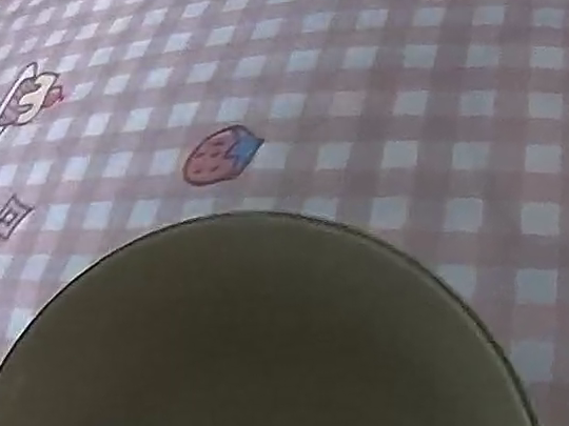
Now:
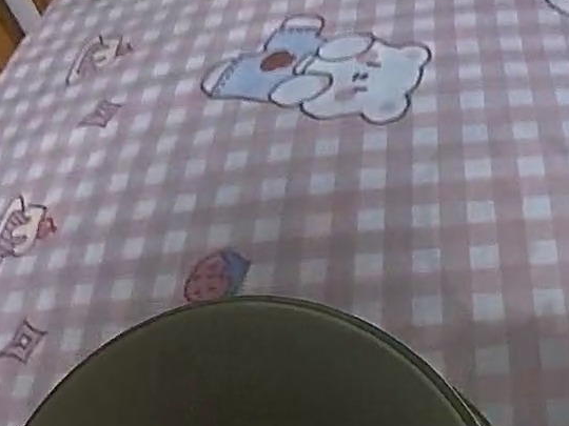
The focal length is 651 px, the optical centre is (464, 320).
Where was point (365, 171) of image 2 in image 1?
[412, 49]
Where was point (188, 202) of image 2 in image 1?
[205, 72]
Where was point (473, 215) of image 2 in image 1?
[535, 108]
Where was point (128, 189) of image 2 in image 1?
[145, 57]
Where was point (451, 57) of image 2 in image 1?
out of view
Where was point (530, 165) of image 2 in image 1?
out of view
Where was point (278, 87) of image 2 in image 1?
out of view
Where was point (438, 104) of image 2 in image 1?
out of view
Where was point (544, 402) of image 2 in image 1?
out of view
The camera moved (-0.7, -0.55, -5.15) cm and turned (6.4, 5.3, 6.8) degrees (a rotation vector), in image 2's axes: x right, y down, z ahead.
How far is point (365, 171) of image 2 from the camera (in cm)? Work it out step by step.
Match in image 1: (412, 49)
Lens distortion: too large to triangulate
Depth ≈ 29.6 cm
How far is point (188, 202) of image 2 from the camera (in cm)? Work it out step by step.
Match in image 1: (205, 72)
Lens distortion: too large to triangulate
Depth ≈ 29.7 cm
